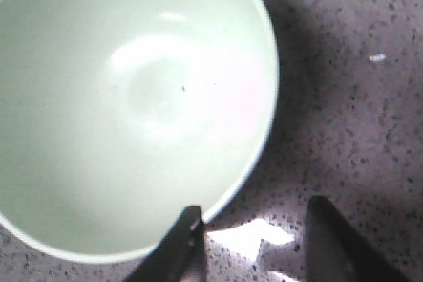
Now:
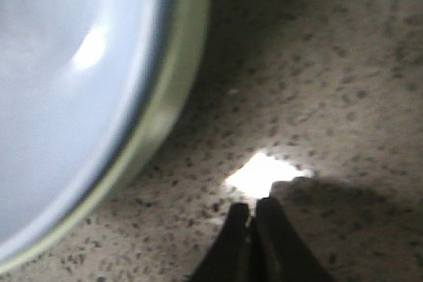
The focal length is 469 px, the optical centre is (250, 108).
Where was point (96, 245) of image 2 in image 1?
hidden
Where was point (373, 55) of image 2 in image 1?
[371, 136]
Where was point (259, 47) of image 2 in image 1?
[296, 125]
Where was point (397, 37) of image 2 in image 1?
[386, 126]
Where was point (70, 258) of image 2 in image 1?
hidden
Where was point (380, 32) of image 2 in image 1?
[375, 121]
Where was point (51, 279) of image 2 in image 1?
hidden
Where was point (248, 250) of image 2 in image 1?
on the gripper
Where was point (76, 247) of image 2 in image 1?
hidden
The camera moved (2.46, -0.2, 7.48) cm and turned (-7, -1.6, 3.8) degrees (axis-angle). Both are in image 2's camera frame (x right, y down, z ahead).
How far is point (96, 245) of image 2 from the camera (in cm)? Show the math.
Match in image 1: hidden, so can't triangulate
Estimated depth ≈ 15.6 cm
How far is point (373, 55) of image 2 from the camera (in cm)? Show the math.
Match in image 1: (371, 136)
Lens distortion: small
With the camera's turn undone = (371, 136) rotated by (7, 1.6, -3.8) degrees = (385, 70)
Parallax in y = 70 − 55 = 15 px
Pixels from centre = 70 − 108 = -38 px
Depth = (focal length × move down − pixels from centre × move ahead) / parallax = (469 × (-0.2) − (-38) × 7.48) / 15 = (-93.8 − (-284.24)) / 15 = 190.44 / 15 = 12.7 cm
